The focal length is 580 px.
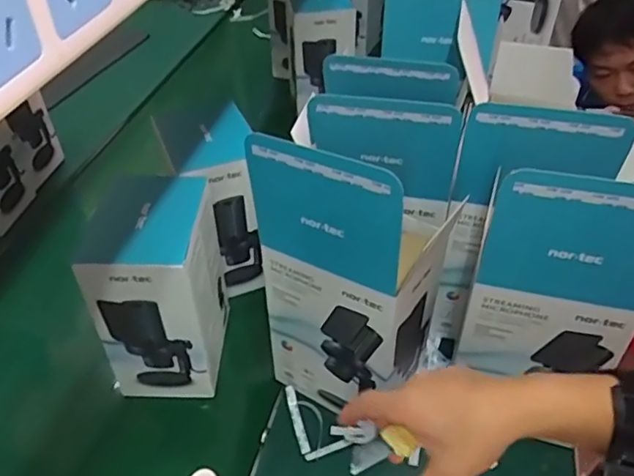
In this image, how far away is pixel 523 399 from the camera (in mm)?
406

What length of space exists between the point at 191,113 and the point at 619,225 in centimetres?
156.8

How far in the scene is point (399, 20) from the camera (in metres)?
0.776

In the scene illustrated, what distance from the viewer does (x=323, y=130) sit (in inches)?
22.48

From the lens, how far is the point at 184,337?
0.650 m

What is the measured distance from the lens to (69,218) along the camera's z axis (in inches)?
42.97

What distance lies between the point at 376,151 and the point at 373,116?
0.167 ft

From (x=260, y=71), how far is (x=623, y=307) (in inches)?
56.87

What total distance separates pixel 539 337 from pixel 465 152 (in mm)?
194

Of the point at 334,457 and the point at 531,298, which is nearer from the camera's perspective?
the point at 531,298

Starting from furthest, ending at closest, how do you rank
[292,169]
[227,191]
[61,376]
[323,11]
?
[323,11] → [61,376] → [227,191] → [292,169]

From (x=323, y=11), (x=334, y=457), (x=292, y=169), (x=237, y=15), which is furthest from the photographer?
(x=237, y=15)

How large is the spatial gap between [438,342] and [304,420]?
0.221m

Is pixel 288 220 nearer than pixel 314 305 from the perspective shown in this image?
Yes

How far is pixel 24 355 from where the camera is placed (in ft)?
3.016

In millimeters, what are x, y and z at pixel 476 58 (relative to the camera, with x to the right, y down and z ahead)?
(214, -242, 783)

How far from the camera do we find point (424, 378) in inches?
17.23

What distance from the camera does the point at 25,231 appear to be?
0.978 metres

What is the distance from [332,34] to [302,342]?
66.3cm

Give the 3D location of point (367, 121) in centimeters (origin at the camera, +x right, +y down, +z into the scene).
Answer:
(4.8, -11.0, 55.2)

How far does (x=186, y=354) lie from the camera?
67.3 cm

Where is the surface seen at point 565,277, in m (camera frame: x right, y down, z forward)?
(0.216, 0.034, 0.505)

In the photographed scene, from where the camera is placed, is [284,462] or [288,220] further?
[284,462]
